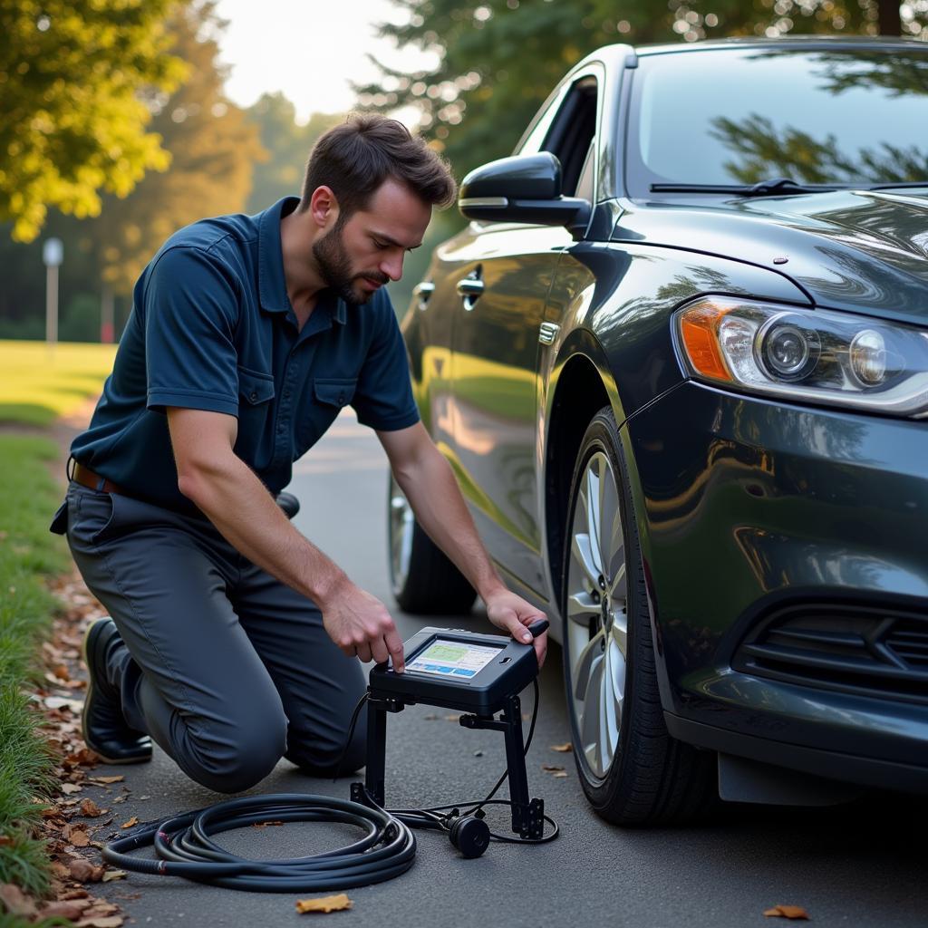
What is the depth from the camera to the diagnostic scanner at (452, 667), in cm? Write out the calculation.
Edges: (374, 666), (526, 687)
Real size parallel to the image plane ~ 31.8 cm
Size in the image = sqrt((526 - 374)**2 + (687 - 666)**2) = 153 px
Focal length ~ 1490 px
Depth = focal length * real size / size in the image = 1490 * 31.8 / 153 = 309.7 cm
